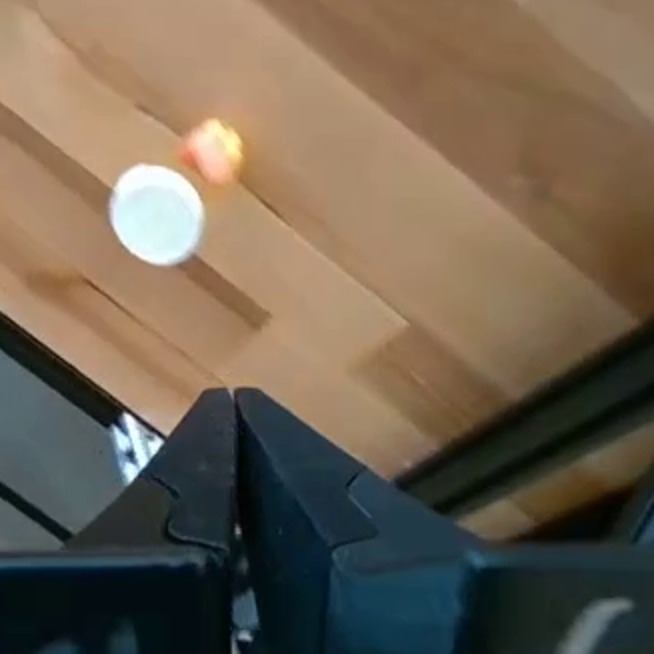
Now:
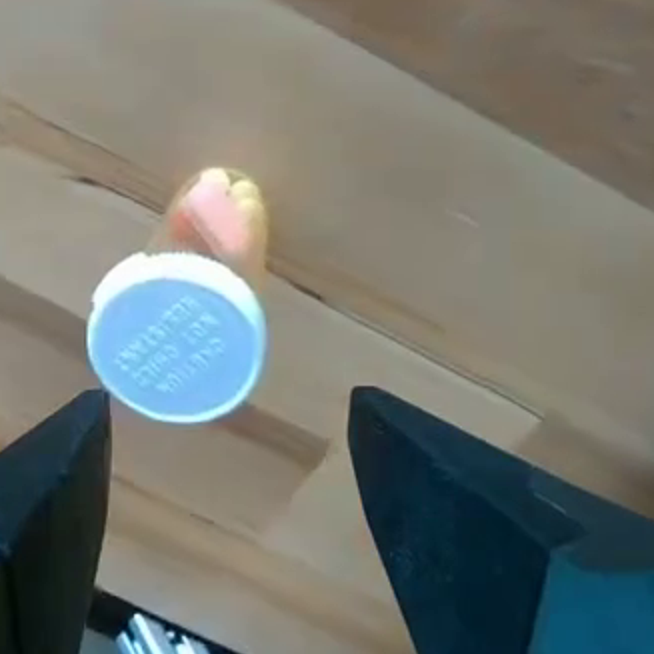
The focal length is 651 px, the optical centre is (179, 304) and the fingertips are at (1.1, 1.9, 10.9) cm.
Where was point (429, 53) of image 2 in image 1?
[364, 70]
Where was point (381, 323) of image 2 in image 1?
[309, 235]
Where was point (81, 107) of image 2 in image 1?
[146, 61]
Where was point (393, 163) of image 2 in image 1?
[330, 134]
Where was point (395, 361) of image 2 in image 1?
[316, 263]
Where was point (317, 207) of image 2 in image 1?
[279, 152]
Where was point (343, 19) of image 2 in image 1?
[315, 40]
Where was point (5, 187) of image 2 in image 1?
[89, 102]
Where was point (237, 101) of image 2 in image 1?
[240, 77]
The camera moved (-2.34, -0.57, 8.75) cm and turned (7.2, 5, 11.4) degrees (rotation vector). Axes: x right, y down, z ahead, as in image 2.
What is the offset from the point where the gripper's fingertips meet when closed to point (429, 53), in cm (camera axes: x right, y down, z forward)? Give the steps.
Same point in image 1: (364, 70)
Lens distortion: small
With the camera's turn undone = (364, 70) rotated by (-7.2, -5, -11.4) degrees = (260, 137)
Parallax in x = 260 − 429 = -169 px
Pixels from centre = 260 − 179 = 81 px
Depth = (focal length × move right − pixels from centre × move ahead) ÷ parallax = (651 × (-2.34) − 81 × 8.75) ÷ (-169) = (-1523.34 − 708.75) ÷ (-169) = -2232.09 ÷ (-169) = 13.2 cm
Right of the camera = (x − centre x) × depth ÷ focal length = (429 − 179) × 13.2 ÷ 651 = 5.1 cm
Down from the camera = (y − centre y) × depth ÷ focal length = (53 − 304) × 13.2 ÷ 651 = -5.1 cm
From the fingertips = (right, down, depth) − fingertips = (5.1, -5.1, 13.2) − (1.1, 1.9, 10.9) = (4.0, -7.0, 2.3) cm
Between the fingers? no
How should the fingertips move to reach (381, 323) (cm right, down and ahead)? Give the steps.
Same point in image 1: (309, 235)
Lens distortion: small
With the camera's turn undone = (309, 235) rotated by (-7.2, -5, -11.4) degrees = (243, 299)
Parallax in x = 243 − 381 = -138 px
Pixels from centre = 243 − 179 = 64 px
Depth = (focal length × move right − pixels from centre × move ahead) ÷ parallax = (651 × (-2.34) − 64 × 8.75) ÷ (-138) = (-1523.34 − 560) ÷ (-138) = -2083.34 ÷ (-138) = 15.1 cm
Right of the camera = (x − centre x) × depth ÷ focal length = (381 − 179) × 15.1 ÷ 651 = 4.7 cm
Down from the camera = (y − centre y) × depth ÷ focal length = (323 − 304) × 15.1 ÷ 651 = 0.4 cm
From the fingertips = (right, down, depth) − fingertips = (4.7, 0.4, 15.1) − (1.1, 1.9, 10.9) = (3.6, -1.5, 4.2) cm
Between the fingers? no
